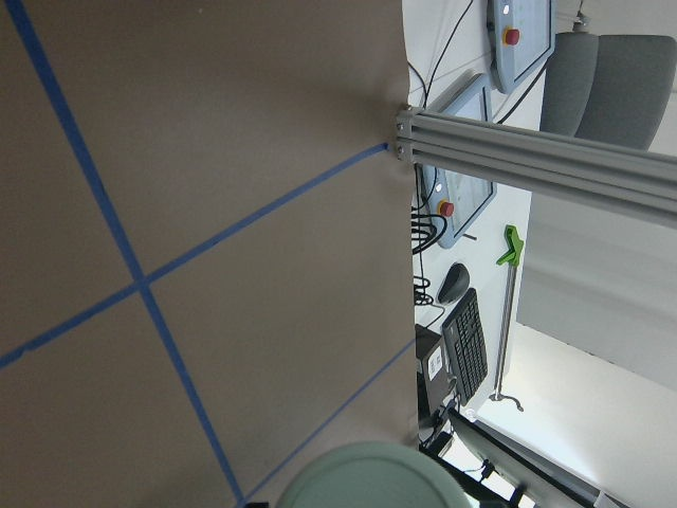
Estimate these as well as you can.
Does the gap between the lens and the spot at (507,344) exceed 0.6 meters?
Yes

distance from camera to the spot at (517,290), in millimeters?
1515 millimeters

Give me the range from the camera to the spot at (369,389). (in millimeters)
826 millimeters

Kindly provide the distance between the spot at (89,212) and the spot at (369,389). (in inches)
22.4 inches

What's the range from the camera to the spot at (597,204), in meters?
0.505 meters

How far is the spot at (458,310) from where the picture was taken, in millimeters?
1207 millimeters

